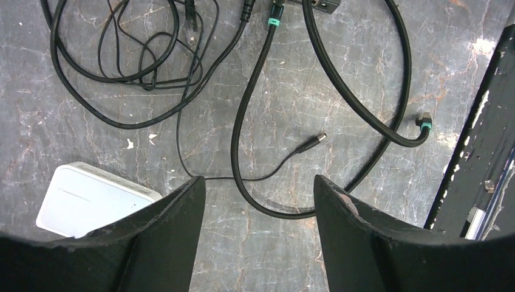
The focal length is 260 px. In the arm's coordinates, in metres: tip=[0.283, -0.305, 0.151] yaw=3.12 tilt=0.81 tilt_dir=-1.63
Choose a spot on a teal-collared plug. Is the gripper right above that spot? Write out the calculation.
Teal-collared plug: pixel (277, 16)
Spot straight below the gripper: (254, 154)
Offset right in the picture ≈ 0.024 m
Offset up in the picture ≈ 0.138 m
Picture right, in the arm's axes = (cos(yaw), sin(yaw)) = (cos(3.12), sin(3.12)) = (-1.000, 0.022)
Picture up, in the arm's axes = (-sin(yaw), cos(yaw)) = (-0.022, -1.000)
Move = offset right * picture right + offset up * picture up = 0.024 * (-1.000, 0.022) + 0.138 * (-0.022, -1.000) = (-0.027, -0.137) m
Goal = tip + move = (0.283, -0.305) + (-0.027, -0.137) = (0.256, -0.442) m
Distance to move = sqrt((-0.027)^2 + (-0.137)^2) = 0.140 m
Lined up (within 0.02 m)? 0.140 >= 0.02, so no
